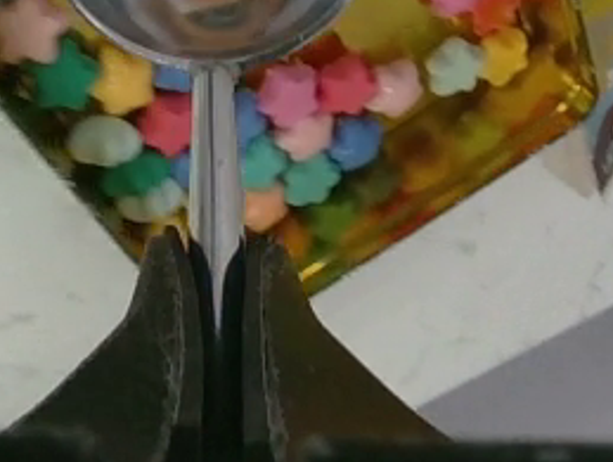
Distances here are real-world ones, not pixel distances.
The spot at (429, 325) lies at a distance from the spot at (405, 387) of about 5 cm.
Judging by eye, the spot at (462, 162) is 38 cm from the camera.
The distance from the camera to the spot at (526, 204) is 46 cm.
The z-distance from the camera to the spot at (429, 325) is 49 cm.
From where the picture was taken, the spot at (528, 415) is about 59 cm away.
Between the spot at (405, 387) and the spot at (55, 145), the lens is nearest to the spot at (55, 145).
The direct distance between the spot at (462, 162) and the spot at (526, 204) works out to 9 cm.
